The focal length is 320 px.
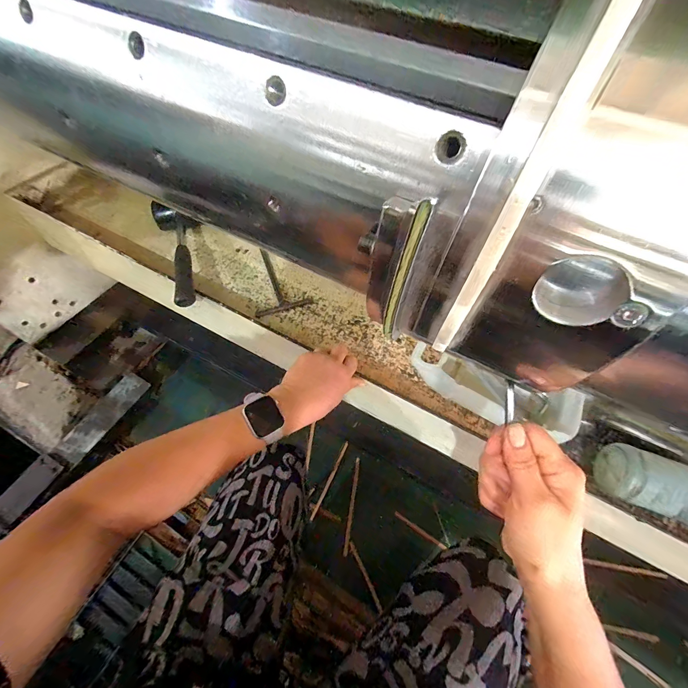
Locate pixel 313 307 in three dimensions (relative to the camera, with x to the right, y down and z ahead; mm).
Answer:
(-54, -64, 573)

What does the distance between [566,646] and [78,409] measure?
1.001 meters

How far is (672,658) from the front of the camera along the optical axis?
0.645 meters

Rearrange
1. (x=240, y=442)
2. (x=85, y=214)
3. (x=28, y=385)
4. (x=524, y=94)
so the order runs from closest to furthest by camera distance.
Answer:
(x=524, y=94), (x=240, y=442), (x=85, y=214), (x=28, y=385)

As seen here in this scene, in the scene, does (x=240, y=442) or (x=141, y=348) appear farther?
(x=141, y=348)

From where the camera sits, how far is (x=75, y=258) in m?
0.745

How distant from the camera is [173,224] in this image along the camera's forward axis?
2.041ft

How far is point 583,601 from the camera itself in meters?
0.223

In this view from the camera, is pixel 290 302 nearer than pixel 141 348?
Yes

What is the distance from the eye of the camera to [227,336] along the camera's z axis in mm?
524

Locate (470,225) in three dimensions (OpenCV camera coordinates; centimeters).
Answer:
(6.0, -5.6, 15.2)

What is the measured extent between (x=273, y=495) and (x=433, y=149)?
0.525 metres

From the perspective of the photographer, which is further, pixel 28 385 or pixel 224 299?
pixel 28 385

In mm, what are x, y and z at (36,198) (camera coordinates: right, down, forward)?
(-614, -289, 643)

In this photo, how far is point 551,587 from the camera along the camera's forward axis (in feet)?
0.730

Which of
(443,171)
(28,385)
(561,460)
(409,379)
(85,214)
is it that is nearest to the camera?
(443,171)

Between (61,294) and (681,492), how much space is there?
1.162 meters

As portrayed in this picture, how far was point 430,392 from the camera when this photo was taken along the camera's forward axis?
495 mm

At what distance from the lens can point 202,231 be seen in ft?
2.131

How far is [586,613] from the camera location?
223 millimetres

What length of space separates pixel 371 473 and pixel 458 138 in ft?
2.581

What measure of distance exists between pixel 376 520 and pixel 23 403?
93.6cm

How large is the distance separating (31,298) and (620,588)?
1440 millimetres
